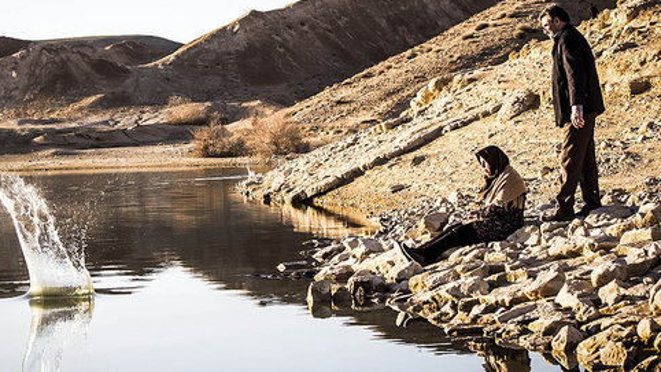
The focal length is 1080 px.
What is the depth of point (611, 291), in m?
8.164
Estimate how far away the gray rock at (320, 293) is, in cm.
1060.2
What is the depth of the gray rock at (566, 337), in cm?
790.6
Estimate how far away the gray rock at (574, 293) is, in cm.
844.5
